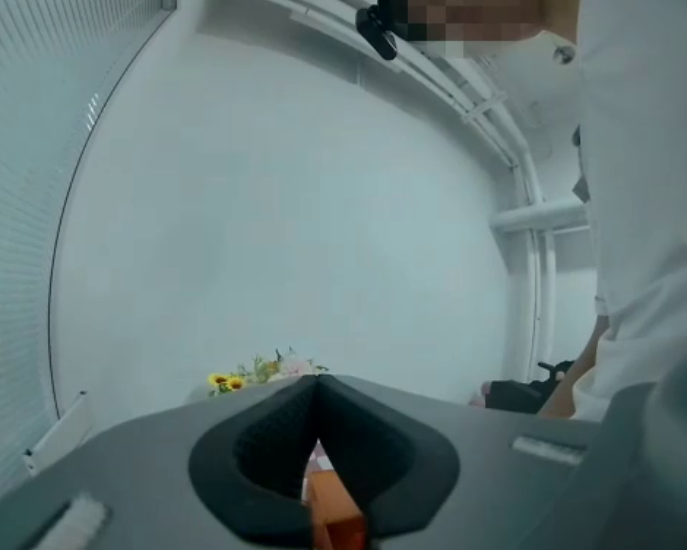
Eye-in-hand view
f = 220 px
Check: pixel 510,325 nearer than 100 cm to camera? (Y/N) N
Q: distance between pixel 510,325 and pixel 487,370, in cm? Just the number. 55.2
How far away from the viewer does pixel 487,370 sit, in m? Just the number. 1.815
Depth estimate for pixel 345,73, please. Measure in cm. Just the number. 110.4
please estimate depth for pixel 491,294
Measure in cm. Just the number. 183.9
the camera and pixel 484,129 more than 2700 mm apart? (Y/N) N
